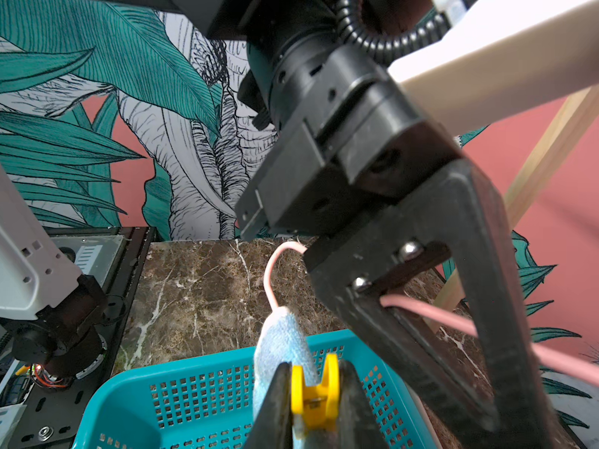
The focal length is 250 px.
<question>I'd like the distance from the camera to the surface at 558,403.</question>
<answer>42.0 cm.</answer>
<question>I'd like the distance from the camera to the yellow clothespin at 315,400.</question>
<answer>8.1 cm.</answer>
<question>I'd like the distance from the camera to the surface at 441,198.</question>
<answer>6.6 cm.</answer>
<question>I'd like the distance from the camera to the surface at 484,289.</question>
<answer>6.1 cm.</answer>
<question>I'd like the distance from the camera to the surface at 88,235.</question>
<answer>59.2 cm.</answer>
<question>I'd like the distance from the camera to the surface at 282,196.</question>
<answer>7.2 cm.</answer>
